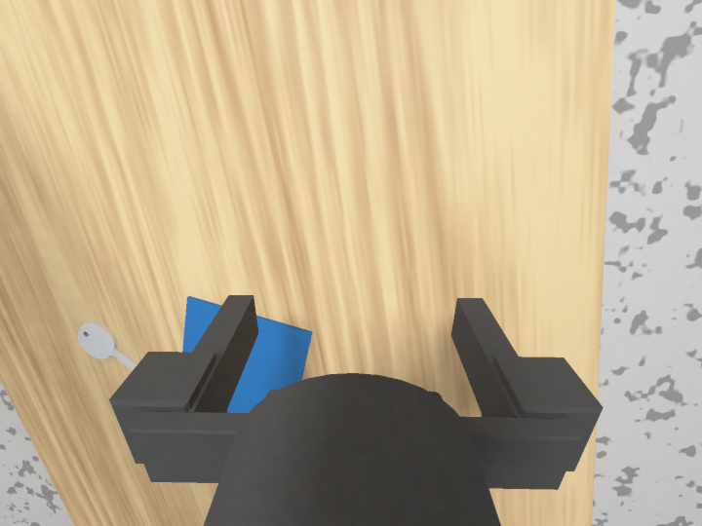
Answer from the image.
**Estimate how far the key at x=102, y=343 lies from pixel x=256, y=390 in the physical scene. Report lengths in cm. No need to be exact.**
12

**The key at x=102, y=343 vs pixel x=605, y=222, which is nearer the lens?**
pixel x=605, y=222

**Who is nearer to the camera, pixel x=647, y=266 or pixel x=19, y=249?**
pixel x=647, y=266

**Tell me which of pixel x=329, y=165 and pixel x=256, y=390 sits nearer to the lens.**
pixel x=329, y=165

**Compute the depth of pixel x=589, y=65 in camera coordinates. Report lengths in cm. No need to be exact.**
16

